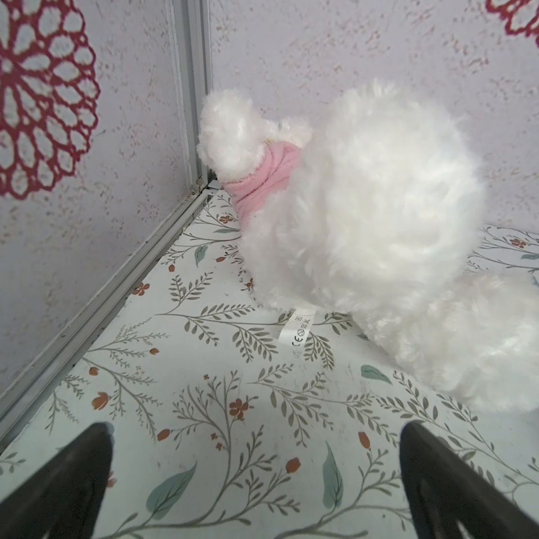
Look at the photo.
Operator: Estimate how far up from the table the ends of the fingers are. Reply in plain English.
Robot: I'd estimate 106 millimetres.
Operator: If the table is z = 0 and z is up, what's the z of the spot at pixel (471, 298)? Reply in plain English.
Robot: Its height is 97 millimetres.
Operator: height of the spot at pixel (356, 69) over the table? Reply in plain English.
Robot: It's 129 millimetres up.
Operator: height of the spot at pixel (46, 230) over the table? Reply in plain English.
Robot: Its height is 54 millimetres.
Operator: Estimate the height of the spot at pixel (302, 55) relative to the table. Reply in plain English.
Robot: It's 138 millimetres up.
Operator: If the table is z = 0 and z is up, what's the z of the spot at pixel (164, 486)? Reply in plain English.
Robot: Its height is 0 millimetres.
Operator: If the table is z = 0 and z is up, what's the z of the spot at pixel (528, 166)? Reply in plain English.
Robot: Its height is 51 millimetres.
